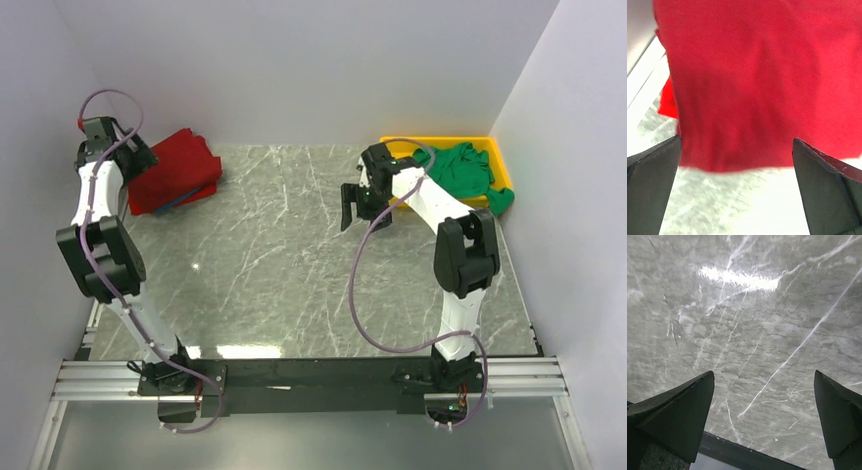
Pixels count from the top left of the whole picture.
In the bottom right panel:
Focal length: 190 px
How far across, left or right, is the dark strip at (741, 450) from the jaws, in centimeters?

Approximately 5.7 cm to the left.

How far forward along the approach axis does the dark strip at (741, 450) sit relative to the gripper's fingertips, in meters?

Still 0.021 m.

